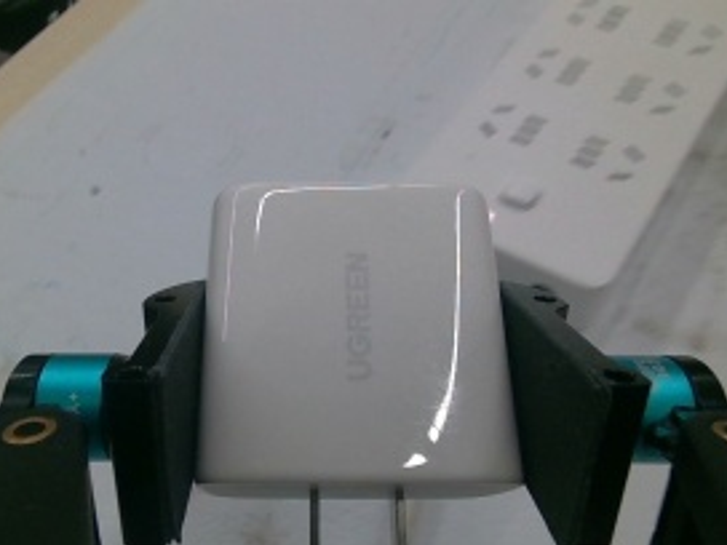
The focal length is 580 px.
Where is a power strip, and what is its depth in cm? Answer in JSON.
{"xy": [613, 134], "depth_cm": 22.7}
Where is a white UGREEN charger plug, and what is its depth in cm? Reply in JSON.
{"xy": [351, 340], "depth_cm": 9.4}
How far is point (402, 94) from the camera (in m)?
0.300
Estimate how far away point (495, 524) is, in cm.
18.8
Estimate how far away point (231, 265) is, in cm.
10.0
